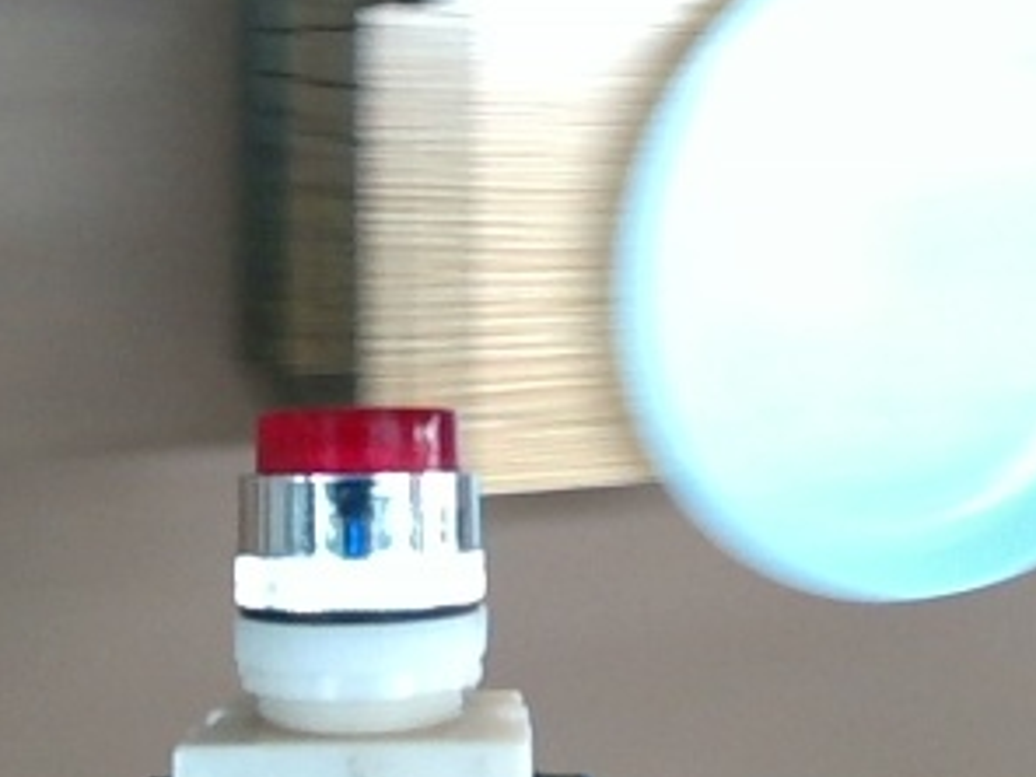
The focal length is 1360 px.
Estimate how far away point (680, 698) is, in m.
0.574
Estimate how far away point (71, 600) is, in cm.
49.3
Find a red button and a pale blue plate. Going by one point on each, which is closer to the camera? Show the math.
Red button: at (295, 439), depth ≈ 15.4 cm
Pale blue plate: at (943, 201), depth ≈ 35.7 cm
Comparison: 15.4 < 35.7
Closer: red button
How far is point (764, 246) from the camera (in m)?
0.345
